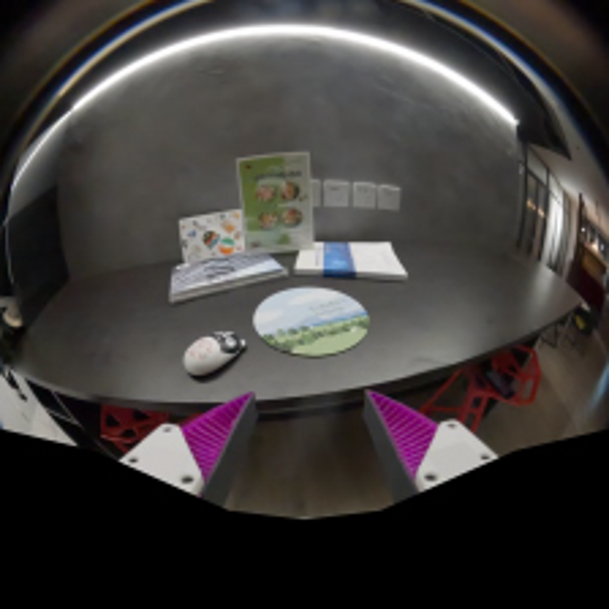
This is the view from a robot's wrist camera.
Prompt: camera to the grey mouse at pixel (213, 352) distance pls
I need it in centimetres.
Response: Estimated at 32.4 cm.

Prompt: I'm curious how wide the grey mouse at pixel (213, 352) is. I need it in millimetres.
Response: It measures about 57 mm.

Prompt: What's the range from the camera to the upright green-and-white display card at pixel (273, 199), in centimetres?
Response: Its depth is about 65.7 cm.

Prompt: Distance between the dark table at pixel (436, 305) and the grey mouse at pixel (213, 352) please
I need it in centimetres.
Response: Best guess: 46.7 cm.

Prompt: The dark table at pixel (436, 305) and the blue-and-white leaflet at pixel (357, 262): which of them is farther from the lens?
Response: My answer is the blue-and-white leaflet.

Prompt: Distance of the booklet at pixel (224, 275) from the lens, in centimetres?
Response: It's about 59.0 cm away.

